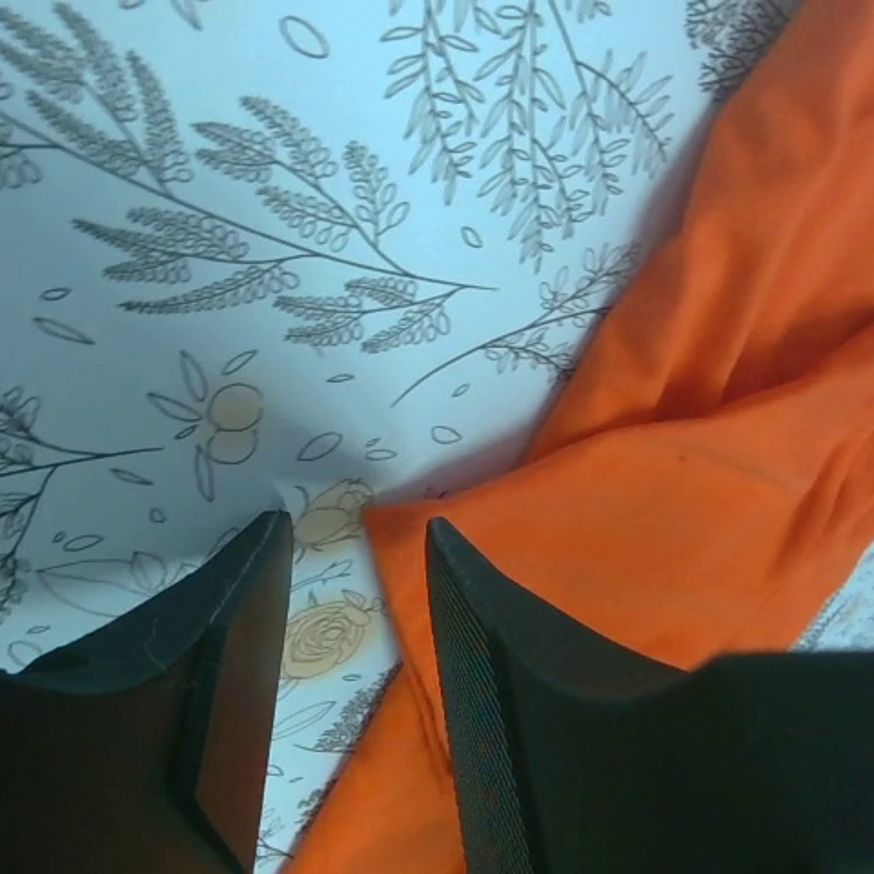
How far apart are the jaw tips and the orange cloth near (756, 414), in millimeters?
106 millimetres
